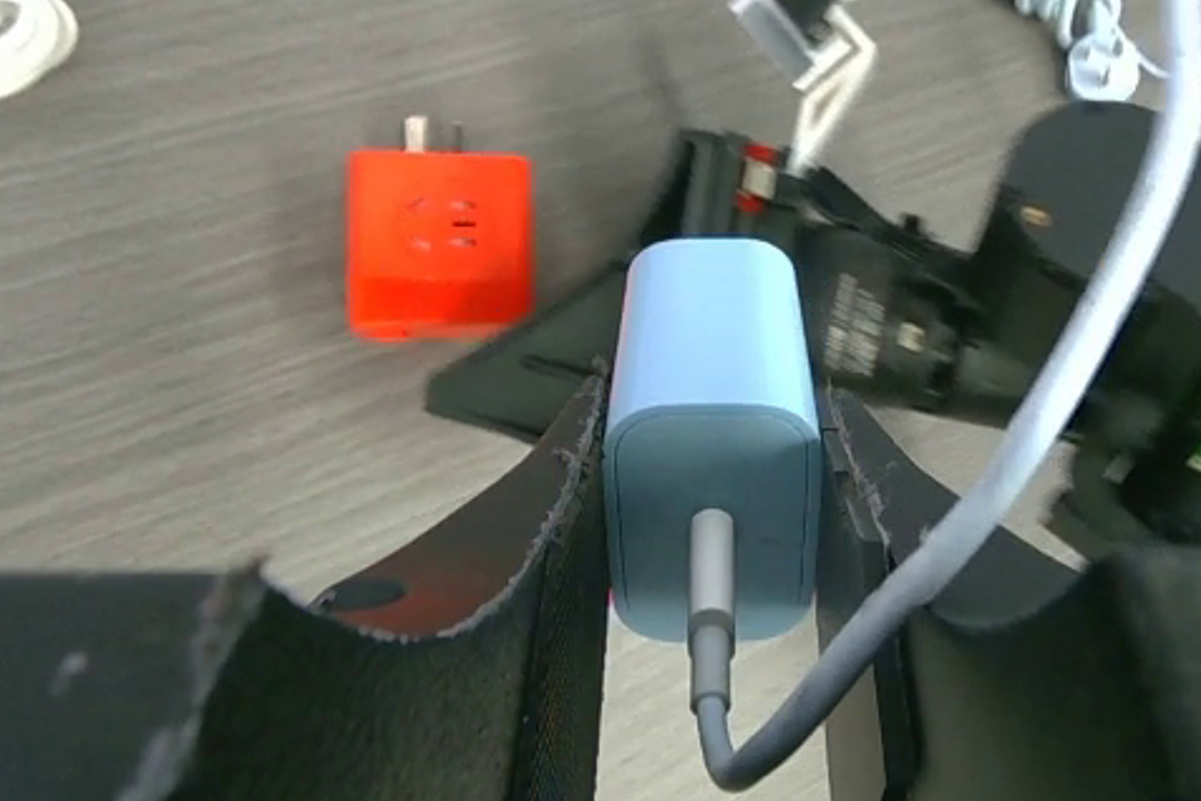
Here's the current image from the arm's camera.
With the gripper opened to 10 cm, will the plug at <436, 220> fit between the fingers?
Options: Yes | No
-> Yes
How far back from the lens is the plug at <436, 220>?
Options: 32.9 cm | 47.3 cm | 68.2 cm
-> 32.9 cm
